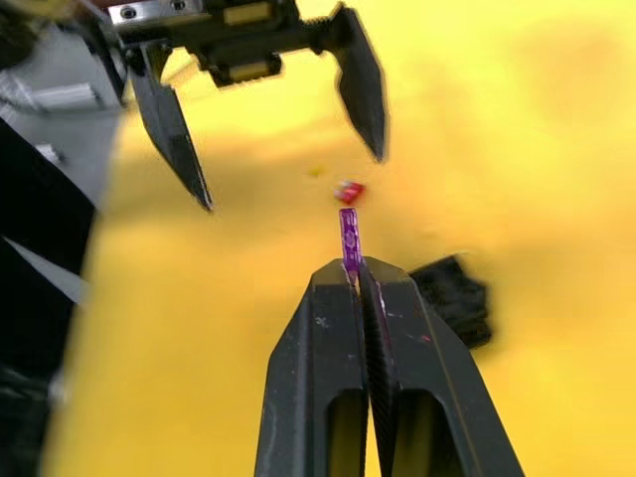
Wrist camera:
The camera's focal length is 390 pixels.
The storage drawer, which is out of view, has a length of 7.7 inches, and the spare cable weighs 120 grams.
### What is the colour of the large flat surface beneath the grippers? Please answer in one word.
Yellow

### Given the spot at (x=397, y=295) and the spot at (x=264, y=23), return the one closer to the camera. Reply in plain English.
Looking at the spot at (x=397, y=295) and the spot at (x=264, y=23), the camera sits closer to the spot at (x=397, y=295).

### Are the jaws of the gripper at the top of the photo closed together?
No, they are open.

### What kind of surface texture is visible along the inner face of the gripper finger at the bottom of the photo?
Fine ridges

### Give the depth of the purple fuse at (x=347, y=236) relative to the camera. (in cm) Reply in plain English.
The distance between the lens and the purple fuse at (x=347, y=236) is 10 cm.

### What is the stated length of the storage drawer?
7.7 inches

